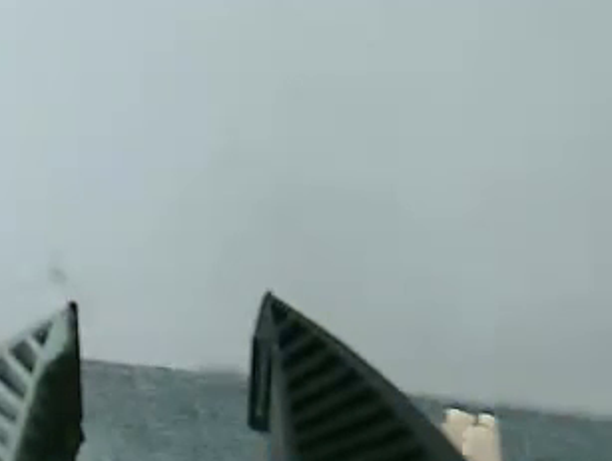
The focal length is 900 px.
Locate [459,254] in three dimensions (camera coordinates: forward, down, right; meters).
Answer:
(0.504, 0.012, 0.081)

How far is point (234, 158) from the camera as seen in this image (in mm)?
451

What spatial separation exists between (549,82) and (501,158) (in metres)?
0.045

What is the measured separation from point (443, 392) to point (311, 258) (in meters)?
0.134

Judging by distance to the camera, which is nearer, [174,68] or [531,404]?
[174,68]

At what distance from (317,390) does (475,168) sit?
0.370 meters

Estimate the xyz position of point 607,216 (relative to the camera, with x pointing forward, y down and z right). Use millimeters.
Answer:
(494, -8, 153)

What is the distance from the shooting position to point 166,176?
1.491ft

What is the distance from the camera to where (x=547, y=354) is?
0.559 meters

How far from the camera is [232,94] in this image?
1.398 ft

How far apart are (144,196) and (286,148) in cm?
7.8

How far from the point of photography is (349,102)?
43.6 centimetres

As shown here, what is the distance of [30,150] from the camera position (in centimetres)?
43.7

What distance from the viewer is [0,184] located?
1.474ft

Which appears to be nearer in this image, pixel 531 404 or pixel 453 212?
pixel 453 212

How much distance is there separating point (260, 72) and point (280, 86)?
0.013 meters

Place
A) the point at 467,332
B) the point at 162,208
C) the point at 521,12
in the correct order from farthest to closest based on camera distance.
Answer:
the point at 467,332 > the point at 162,208 > the point at 521,12

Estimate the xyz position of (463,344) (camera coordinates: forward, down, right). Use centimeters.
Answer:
(55.0, 6.5, 9.0)

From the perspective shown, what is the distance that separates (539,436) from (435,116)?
0.690 ft

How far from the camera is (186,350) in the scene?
527 millimetres

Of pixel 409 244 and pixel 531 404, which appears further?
pixel 531 404

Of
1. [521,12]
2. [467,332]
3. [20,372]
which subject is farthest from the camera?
[467,332]

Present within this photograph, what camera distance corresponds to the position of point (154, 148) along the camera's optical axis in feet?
1.453
